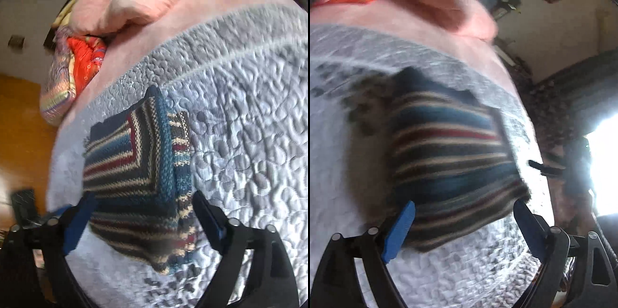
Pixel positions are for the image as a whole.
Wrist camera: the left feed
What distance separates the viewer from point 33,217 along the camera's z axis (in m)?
0.236

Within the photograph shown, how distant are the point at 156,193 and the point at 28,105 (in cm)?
245.8

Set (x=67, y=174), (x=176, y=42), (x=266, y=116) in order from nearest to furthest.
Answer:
(x=266, y=116) → (x=176, y=42) → (x=67, y=174)

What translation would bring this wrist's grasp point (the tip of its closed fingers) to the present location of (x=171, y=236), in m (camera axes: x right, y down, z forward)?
(0.029, 0.056, 0.017)

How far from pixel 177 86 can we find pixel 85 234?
1.482 feet

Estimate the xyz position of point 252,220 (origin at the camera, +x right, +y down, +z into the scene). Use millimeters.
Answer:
(115, 75, 127)

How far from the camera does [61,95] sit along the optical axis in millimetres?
572

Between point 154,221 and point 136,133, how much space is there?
122 mm

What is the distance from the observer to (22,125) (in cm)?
141.8

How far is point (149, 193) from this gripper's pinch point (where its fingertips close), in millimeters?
44

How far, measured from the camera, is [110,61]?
54.2 cm

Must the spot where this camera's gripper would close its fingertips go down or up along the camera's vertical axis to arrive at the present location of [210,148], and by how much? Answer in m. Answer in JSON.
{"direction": "up", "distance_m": 0.045}

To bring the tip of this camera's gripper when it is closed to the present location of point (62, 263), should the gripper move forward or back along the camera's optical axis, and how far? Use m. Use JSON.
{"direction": "back", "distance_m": 0.087}

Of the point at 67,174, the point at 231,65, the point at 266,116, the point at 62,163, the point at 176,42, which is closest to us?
the point at 266,116

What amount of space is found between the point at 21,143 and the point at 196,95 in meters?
2.220

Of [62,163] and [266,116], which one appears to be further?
[62,163]

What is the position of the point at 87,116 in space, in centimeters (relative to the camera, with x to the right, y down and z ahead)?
(-25.6, -14.5, 51.6)

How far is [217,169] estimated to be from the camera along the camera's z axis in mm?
173

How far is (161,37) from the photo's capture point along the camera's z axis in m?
0.324

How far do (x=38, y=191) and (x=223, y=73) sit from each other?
2187 mm

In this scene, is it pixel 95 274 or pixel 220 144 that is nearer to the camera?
pixel 220 144

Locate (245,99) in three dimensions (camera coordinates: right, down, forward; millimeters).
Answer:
(127, -74, 162)

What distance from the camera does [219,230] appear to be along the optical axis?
7.0cm

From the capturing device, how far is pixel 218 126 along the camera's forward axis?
0.183 metres

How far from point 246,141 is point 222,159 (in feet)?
0.131

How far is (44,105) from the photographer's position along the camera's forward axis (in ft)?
2.217

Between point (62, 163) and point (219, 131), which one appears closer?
point (219, 131)
